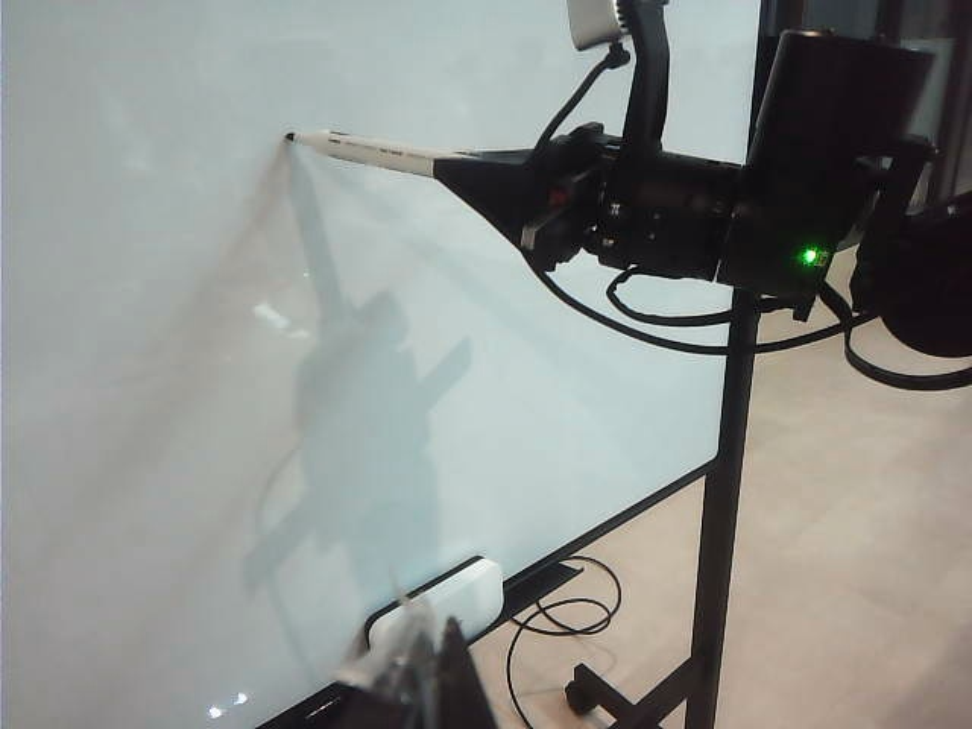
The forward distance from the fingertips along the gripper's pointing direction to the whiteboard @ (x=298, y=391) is 33.7 cm.
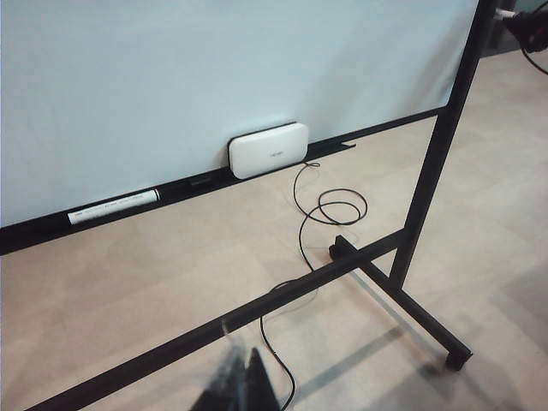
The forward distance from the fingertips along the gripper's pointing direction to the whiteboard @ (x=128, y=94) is 38.5 cm.
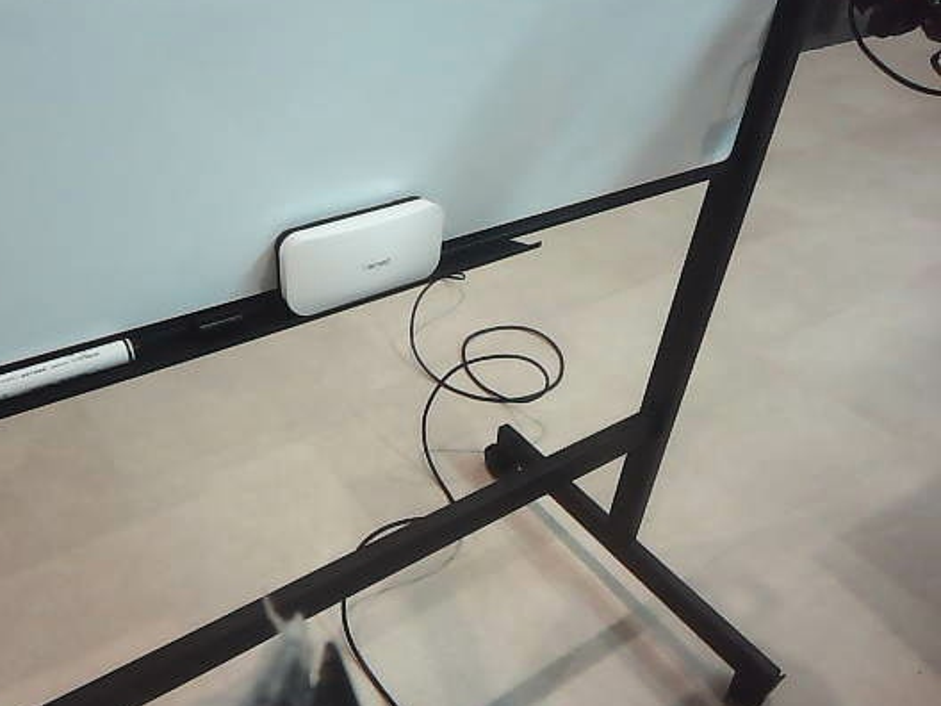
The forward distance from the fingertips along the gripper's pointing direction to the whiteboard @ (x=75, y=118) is 38.0 cm.
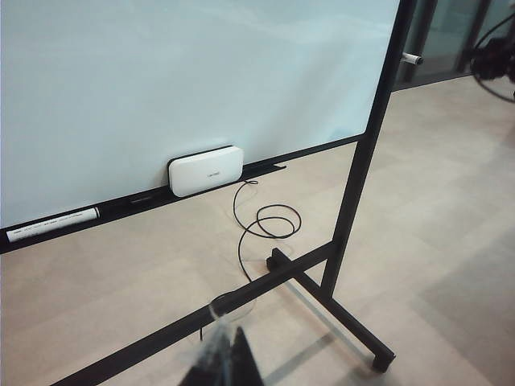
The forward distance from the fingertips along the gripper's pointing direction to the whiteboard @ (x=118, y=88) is 40.2 cm.
